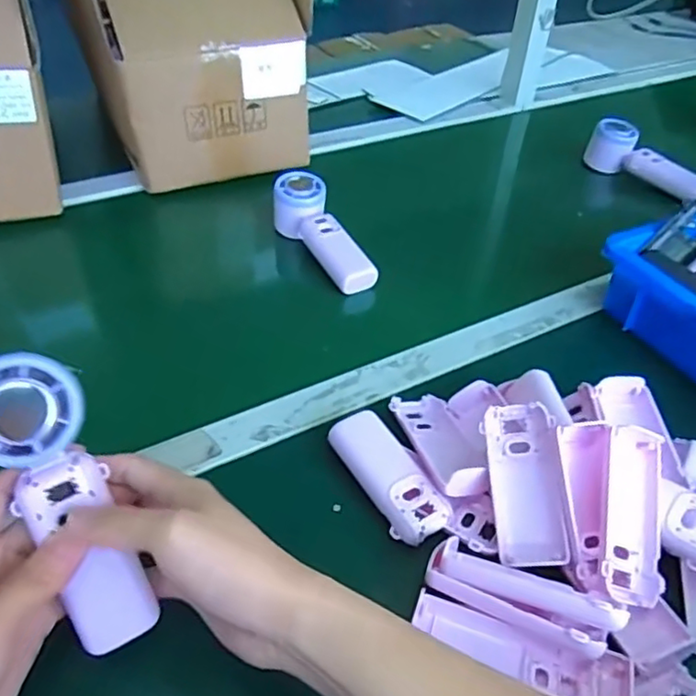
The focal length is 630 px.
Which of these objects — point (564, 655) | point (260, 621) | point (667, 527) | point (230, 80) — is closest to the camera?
point (260, 621)

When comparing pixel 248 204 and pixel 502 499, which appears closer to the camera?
pixel 502 499

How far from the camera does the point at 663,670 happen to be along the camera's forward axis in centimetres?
37.0

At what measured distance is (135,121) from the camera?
2.287 ft

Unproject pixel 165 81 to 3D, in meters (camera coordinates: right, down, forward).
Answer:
(-0.197, -0.289, 0.685)

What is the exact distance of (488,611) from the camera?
374 mm

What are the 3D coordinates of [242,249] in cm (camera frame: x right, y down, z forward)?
(-14.4, -13.5, 86.6)

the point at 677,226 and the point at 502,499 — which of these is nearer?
the point at 502,499

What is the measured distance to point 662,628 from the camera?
1.250 feet

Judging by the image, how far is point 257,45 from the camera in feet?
2.325

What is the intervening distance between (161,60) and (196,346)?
0.379 meters

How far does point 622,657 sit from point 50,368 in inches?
13.96

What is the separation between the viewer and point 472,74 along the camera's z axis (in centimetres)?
110.2

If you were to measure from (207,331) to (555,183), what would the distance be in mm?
715

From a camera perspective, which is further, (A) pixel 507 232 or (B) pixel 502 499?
(A) pixel 507 232

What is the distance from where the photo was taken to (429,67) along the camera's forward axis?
113.3cm

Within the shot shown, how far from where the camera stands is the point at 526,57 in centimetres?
97.6

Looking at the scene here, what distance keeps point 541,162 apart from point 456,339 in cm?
69.0

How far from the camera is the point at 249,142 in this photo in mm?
768

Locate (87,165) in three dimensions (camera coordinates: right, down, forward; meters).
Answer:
(-0.432, -0.303, 1.050)

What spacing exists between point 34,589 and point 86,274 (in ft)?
1.817

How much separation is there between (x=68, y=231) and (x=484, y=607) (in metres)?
0.636

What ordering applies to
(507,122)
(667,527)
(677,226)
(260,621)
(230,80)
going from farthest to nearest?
(507,122), (230,80), (677,226), (667,527), (260,621)
